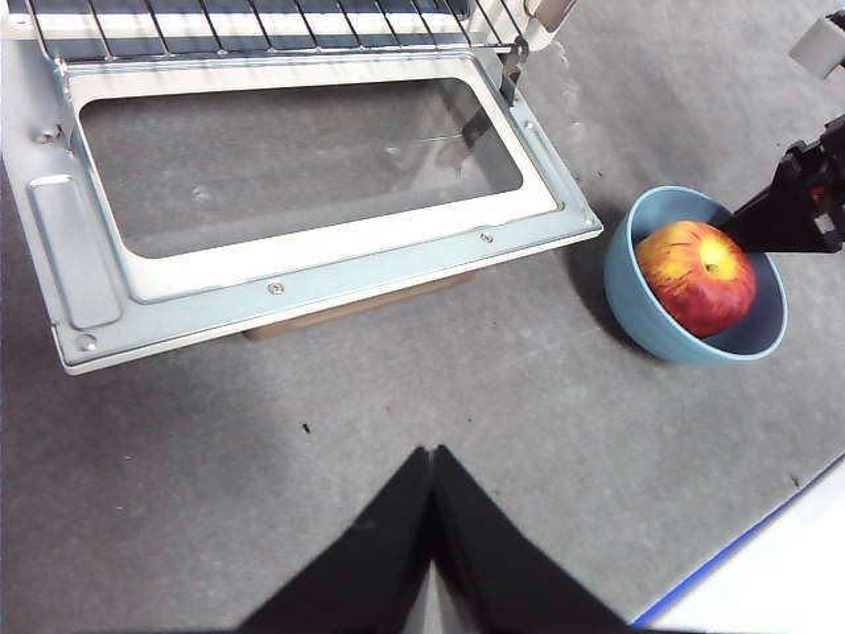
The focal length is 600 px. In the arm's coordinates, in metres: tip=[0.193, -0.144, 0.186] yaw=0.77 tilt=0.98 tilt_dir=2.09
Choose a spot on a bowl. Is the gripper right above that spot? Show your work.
Bowl: at (755, 336)
Where the gripper would land: (298, 590)
Offset right in the picture ≈ 0.254 m
Offset up in the picture ≈ 0.150 m
Picture right, in the arm's axes = (cos(yaw), sin(yaw)) = (cos(0.77), sin(0.77)) = (0.718, 0.696)
Picture up, in the arm's axes = (-sin(yaw), cos(yaw)) = (-0.696, 0.718)
Move = offset right × picture right + offset up × picture up = 0.254 × (0.718, 0.696) + 0.150 × (-0.696, 0.718) = (0.078, 0.284) m
New position = tip + move = (0.193, -0.144) + (0.078, 0.284) = (0.271, 0.140) m
Distance to move = √(0.078² + 0.284²) = 0.295 m
Lined up (within 0.02 m)? 0.295 ≥ 0.02, so no
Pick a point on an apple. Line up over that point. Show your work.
Apple: at (696, 271)
Where the gripper would land: (298, 590)
Offset right in the picture ≈ 0.200 m
Offset up in the picture ≈ 0.171 m
Picture right, in the arm's axes = (cos(yaw), sin(yaw)) = (cos(0.77), sin(0.77)) = (0.718, 0.696)
Picture up, in the arm's axes = (-sin(yaw), cos(yaw)) = (-0.696, 0.718)
Move = offset right × picture right + offset up × picture up = 0.200 × (0.718, 0.696) + 0.171 × (-0.696, 0.718) = (0.025, 0.262) m
New position = tip + move = (0.193, -0.144) + (0.025, 0.262) = (0.218, 0.118) m
Distance to move = √(0.025² + 0.262²) = 0.263 m
Lined up before the move (within 0.02 m)? 0.263 ≥ 0.02, so no
